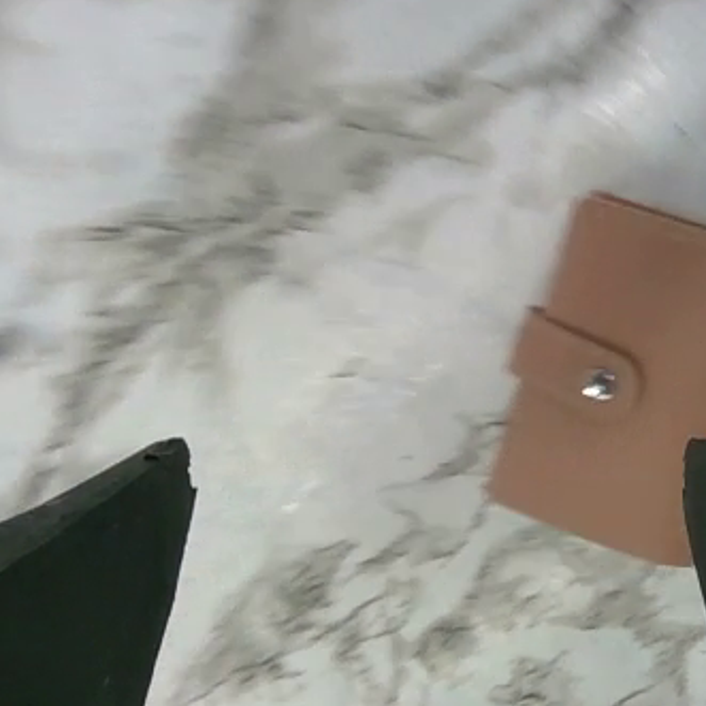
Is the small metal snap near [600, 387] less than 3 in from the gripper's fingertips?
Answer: No.
